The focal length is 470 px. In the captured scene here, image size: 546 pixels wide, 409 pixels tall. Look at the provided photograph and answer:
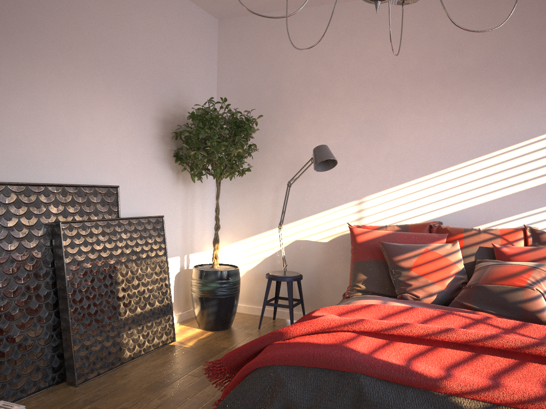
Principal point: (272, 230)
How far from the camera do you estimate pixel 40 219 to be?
2.82 metres

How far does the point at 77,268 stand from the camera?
2968mm

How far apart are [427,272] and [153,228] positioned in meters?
2.06

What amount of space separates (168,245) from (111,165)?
954 mm

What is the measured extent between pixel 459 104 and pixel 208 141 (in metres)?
2.06

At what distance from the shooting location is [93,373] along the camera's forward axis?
303 cm

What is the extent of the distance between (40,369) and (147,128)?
6.44 ft

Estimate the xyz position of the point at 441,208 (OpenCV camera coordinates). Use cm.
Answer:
(141, -18, 394)

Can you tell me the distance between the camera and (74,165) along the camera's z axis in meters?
3.15

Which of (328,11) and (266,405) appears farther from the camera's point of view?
(328,11)

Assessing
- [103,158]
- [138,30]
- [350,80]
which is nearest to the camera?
[103,158]

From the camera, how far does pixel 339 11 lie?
4183 mm

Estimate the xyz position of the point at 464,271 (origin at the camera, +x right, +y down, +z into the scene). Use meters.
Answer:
(1.36, 0.29, 3.34)

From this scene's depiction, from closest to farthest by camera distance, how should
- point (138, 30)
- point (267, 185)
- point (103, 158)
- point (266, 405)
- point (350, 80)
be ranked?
point (266, 405) → point (103, 158) → point (138, 30) → point (350, 80) → point (267, 185)

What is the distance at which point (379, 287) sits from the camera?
340cm

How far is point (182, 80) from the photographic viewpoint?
4198 mm

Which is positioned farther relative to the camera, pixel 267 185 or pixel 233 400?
pixel 267 185

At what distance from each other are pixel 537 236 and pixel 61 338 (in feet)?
11.0

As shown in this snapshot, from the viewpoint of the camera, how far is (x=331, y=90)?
4.26m

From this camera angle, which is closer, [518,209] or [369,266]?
[369,266]

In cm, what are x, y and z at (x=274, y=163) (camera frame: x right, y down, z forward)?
(2, -64, 453)

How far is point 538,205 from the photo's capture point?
366 cm

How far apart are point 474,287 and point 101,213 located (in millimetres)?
2525
